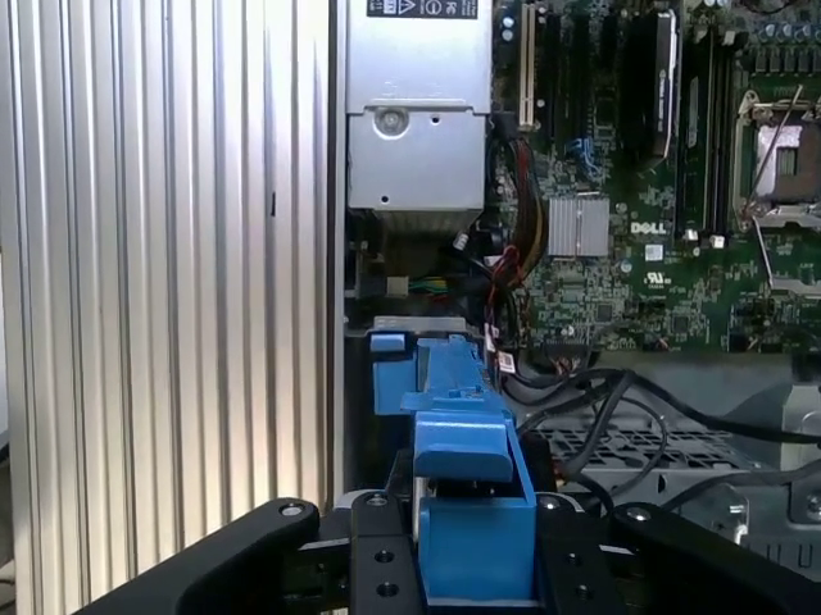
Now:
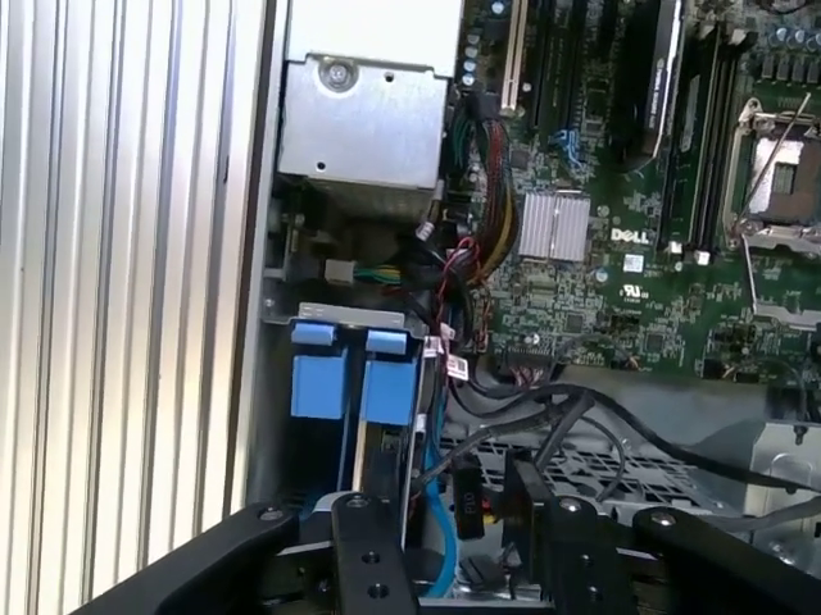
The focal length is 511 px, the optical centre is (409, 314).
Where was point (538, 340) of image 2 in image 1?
[572, 331]
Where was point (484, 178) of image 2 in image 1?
[510, 189]
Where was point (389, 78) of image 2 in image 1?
[435, 119]
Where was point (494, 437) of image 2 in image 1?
[541, 424]
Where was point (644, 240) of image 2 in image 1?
[662, 230]
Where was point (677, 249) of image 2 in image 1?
[694, 236]
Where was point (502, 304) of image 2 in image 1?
[536, 301]
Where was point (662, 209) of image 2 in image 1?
[676, 201]
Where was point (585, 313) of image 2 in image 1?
[614, 302]
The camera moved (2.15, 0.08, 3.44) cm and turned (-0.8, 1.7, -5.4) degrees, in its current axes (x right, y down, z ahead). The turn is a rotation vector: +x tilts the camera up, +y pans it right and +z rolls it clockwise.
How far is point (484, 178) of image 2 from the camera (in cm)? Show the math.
Match in image 1: (510, 189)
Lens distortion: small
With the camera's turn undone = (510, 189) rotated by (0.8, -1.7, 5.4) degrees = (506, 192)
Shift in x = 506 - 484 = 22 px
Pixels from centre = 506 - 409 = 97 px
Depth = (focal length · move right - pixels from centre · move ahead) / shift = (511 · 2.15 - 97 · 3.44) / 22 = (1098.65 - 333.68) / 22 = 764.97 / 22 = 34.8 cm
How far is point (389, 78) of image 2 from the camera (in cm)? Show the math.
Match in image 1: (435, 119)
Lens distortion: small
With the camera's turn undone = (435, 119) rotated by (0.8, -1.7, 5.4) degrees = (439, 114)
Shift in x = 439 - 389 = 50 px
Pixels from centre = 439 - 409 = 30 px
Depth = (focal length · move right - pixels from centre · move ahead) / shift = (511 · 2.15 - 30 · 3.44) / 50 = (1098.65 - 103.2) / 50 = 995.45 / 50 = 19.9 cm
